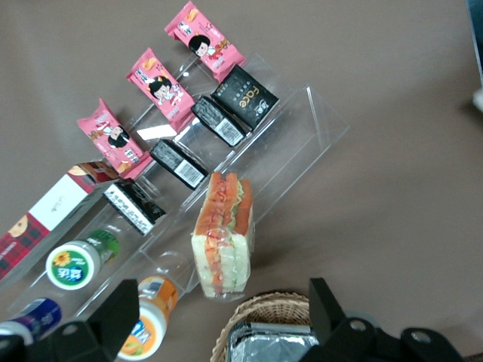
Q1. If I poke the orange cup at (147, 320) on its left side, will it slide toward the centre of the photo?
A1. yes

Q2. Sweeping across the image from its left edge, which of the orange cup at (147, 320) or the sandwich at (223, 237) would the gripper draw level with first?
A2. the orange cup

